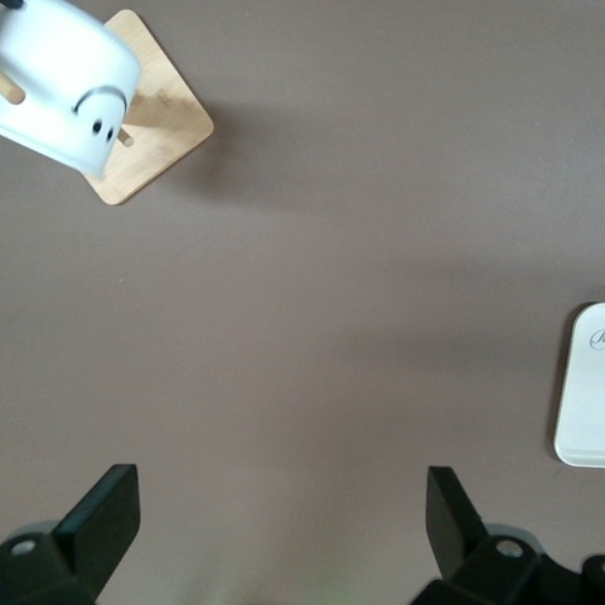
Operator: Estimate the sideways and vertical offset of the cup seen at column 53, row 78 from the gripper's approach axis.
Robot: 5.8 inches to the left, 7.4 inches up
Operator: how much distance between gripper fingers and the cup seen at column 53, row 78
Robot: 11.0 inches
